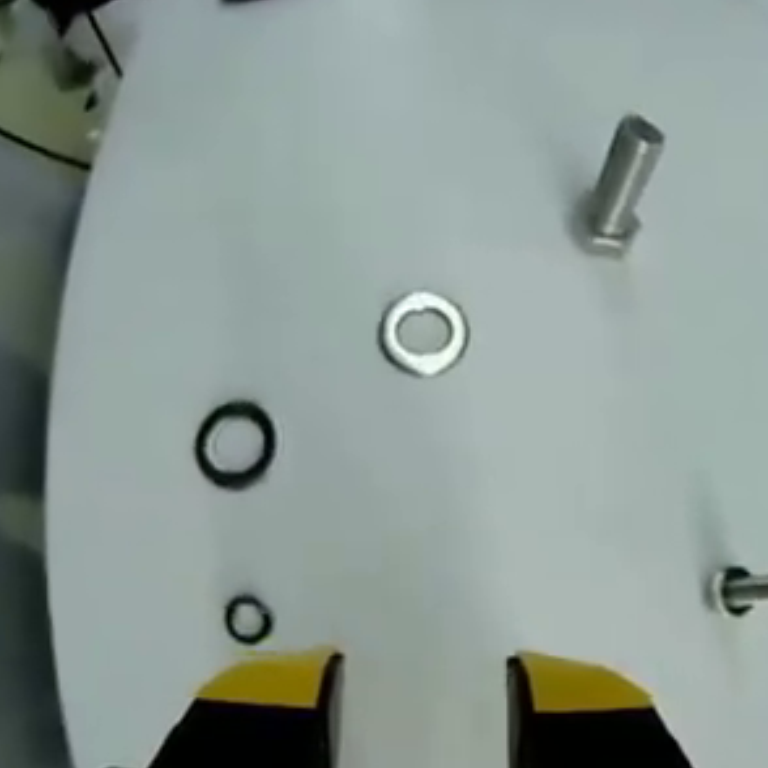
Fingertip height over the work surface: 0.058 meters
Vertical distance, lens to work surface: 0.196 meters
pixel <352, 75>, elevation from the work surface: 0.000 meters
